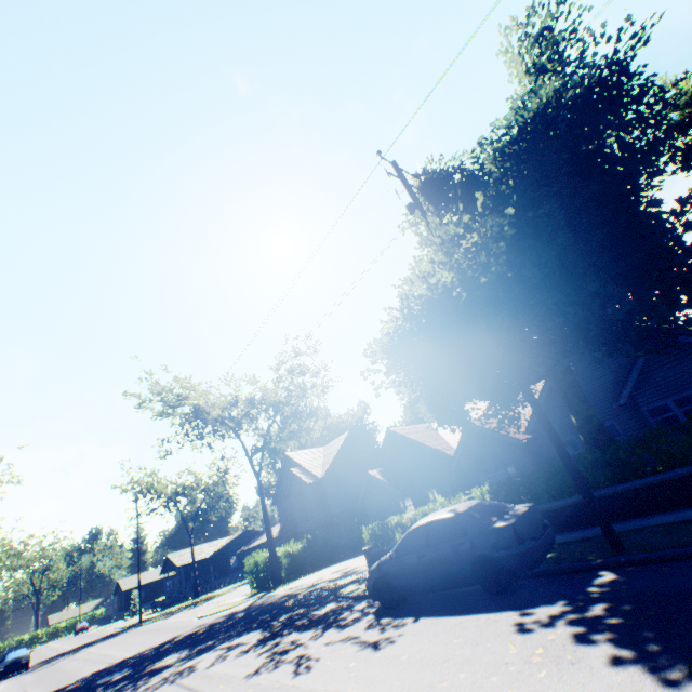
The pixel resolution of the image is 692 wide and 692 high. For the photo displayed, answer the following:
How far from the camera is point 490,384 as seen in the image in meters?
12.2

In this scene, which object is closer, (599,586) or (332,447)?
(599,586)

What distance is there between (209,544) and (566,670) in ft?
216

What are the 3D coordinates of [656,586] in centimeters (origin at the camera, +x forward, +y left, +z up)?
(493, -443, -343)

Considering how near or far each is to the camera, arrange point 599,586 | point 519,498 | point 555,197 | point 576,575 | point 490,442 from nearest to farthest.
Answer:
point 599,586 < point 576,575 < point 555,197 < point 519,498 < point 490,442

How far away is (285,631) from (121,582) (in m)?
82.9

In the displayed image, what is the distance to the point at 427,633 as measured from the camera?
6.15 m

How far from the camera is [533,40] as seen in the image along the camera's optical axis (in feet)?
32.9

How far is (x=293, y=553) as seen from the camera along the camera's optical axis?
25.6 meters

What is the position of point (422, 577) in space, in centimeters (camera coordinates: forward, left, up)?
(802, -177, -538)

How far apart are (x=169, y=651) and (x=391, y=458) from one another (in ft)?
59.7

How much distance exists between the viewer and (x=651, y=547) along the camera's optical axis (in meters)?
6.15

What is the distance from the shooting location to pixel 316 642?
787 centimetres

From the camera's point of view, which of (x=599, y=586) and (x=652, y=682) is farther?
(x=599, y=586)

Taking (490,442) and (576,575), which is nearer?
(576,575)

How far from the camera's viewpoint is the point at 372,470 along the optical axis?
2764 cm

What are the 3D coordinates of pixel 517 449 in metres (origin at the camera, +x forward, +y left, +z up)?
(19.47, -9.64, -5.81)

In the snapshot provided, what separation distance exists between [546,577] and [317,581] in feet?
50.9

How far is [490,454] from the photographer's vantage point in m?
20.6

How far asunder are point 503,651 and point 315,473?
32.1 m

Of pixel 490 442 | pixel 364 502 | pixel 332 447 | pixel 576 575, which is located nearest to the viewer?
pixel 576 575

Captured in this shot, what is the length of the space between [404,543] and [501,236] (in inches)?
319

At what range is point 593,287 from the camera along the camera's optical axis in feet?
30.7
